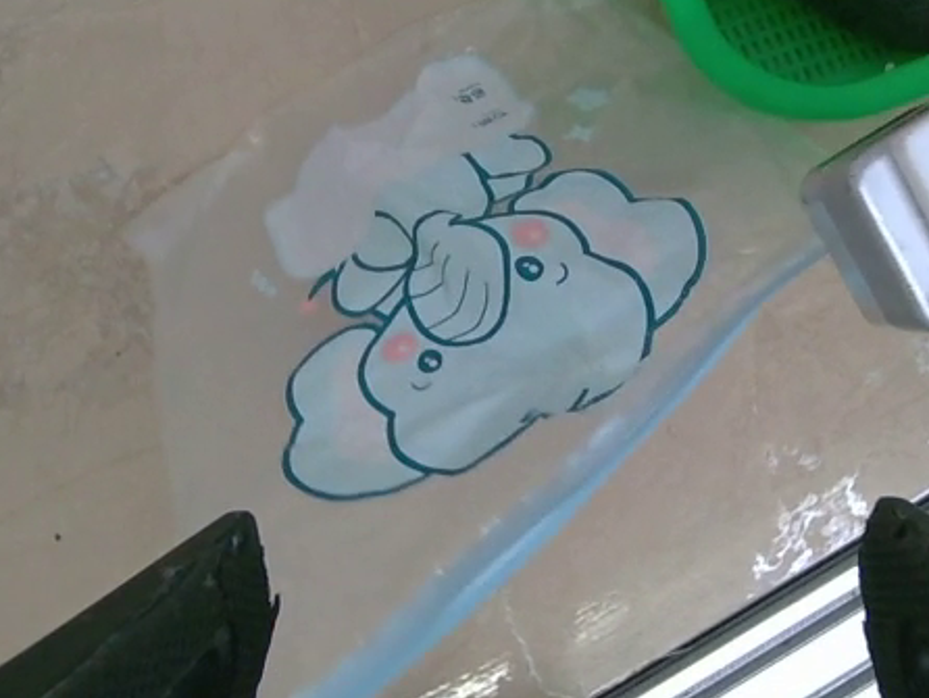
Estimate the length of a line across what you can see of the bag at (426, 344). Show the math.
Real size ≈ 25.8 cm
Edges: (240, 141), (576, 508)
Size in the image = √((576 − 240)² + (508 − 141)²) = 498 px
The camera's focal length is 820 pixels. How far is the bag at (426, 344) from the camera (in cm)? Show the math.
Distance = focal length × real size / size in the image = 820 × 25.8 / 498 = 42.5 cm
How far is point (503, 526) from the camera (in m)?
0.389
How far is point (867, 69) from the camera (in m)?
0.426
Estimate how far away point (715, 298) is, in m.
0.405
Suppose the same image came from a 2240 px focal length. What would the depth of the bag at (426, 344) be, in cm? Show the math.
Distance = focal length × real size / size in the image = 2240 × 25.8 / 498 = 116.0 cm
